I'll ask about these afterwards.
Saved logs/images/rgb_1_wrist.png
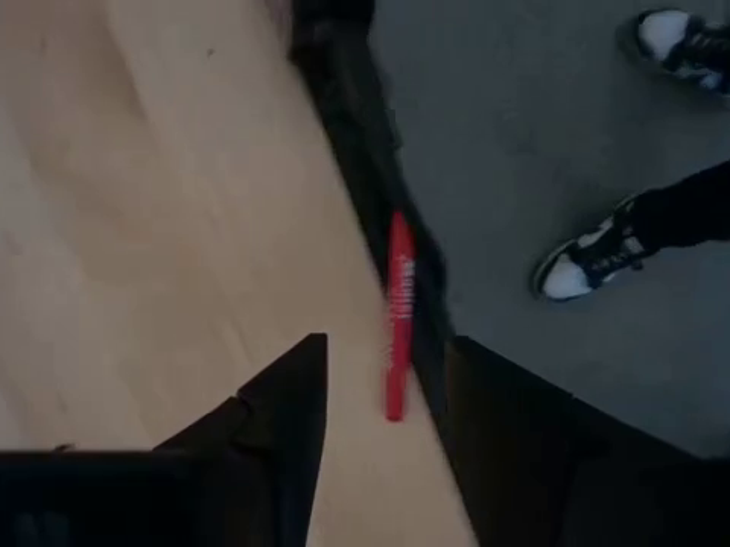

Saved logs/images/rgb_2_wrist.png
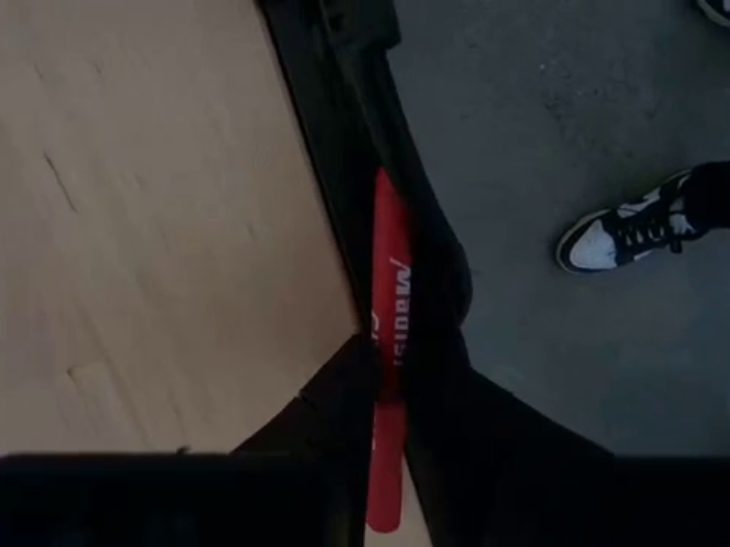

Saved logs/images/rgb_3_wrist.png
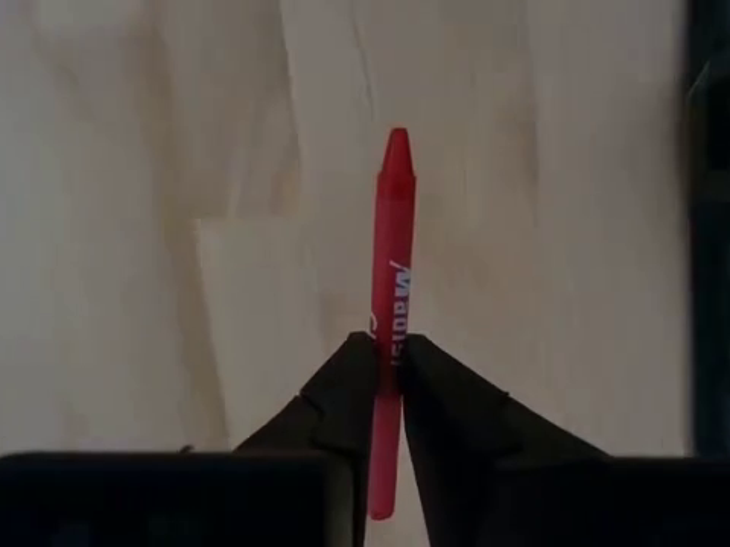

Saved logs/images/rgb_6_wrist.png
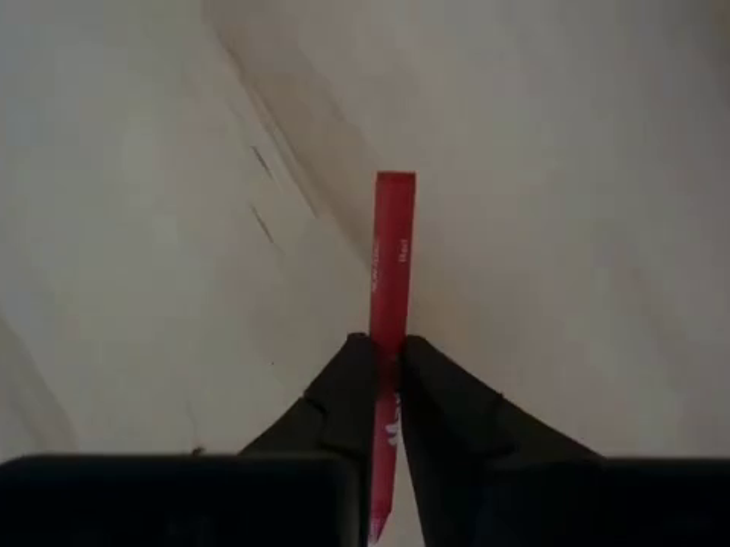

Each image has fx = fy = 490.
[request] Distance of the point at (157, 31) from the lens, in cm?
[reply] I'd estimate 15.6 cm.
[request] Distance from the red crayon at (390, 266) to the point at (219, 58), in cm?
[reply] Best guess: 10.1 cm.
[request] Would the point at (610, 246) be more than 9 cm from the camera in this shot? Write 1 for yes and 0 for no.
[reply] 1
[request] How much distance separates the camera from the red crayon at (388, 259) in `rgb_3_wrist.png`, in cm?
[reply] 10.3 cm.
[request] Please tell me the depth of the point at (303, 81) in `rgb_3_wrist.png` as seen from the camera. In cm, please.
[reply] 19.4 cm.
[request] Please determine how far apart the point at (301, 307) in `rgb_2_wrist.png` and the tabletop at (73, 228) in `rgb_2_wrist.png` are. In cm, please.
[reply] Just about 5.3 cm.
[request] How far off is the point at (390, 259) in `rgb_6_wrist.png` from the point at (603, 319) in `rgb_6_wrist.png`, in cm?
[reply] ~9.5 cm
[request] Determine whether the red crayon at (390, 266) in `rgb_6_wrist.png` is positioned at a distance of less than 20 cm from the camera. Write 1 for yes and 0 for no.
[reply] 1
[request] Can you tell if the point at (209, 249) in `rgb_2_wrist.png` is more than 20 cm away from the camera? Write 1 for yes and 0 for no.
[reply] 0
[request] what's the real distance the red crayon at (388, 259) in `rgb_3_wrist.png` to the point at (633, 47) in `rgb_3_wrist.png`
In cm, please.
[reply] Roughly 16.3 cm.
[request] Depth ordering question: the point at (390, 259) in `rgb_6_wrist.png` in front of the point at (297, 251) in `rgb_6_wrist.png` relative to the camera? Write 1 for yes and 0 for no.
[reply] 1
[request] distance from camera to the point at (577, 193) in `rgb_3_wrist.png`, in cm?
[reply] Close to 20.5 cm.
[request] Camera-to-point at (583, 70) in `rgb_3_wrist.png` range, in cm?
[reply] About 19.8 cm.
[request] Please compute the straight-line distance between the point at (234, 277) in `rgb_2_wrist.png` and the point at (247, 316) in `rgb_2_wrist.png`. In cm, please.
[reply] roughly 0.9 cm
